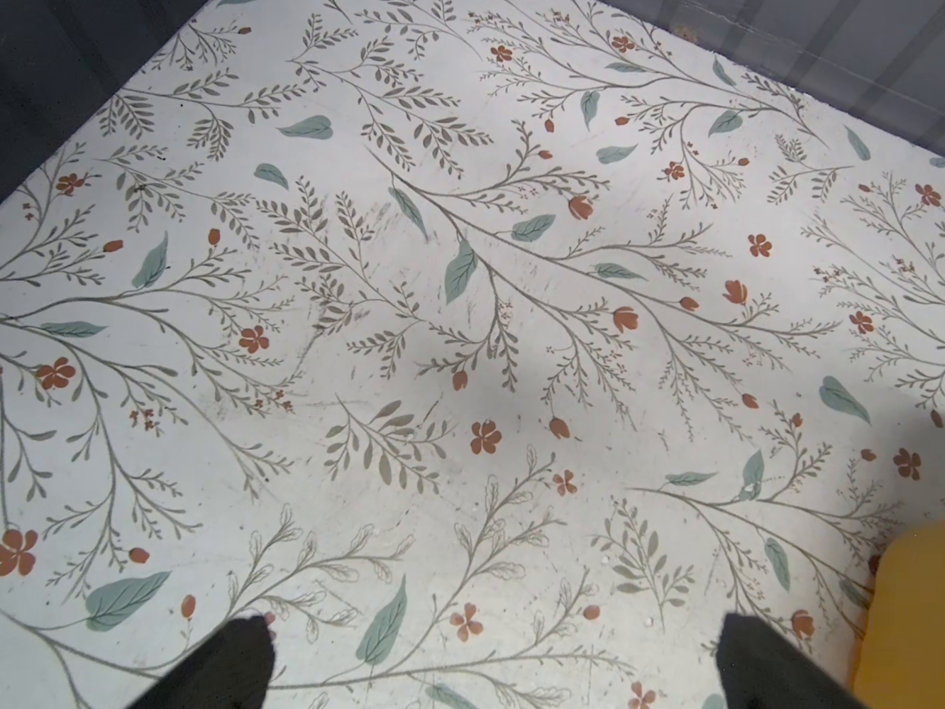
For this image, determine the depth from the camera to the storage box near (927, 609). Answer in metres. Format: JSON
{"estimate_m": 0.193}
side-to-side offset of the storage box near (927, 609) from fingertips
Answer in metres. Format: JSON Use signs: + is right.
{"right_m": 0.179}
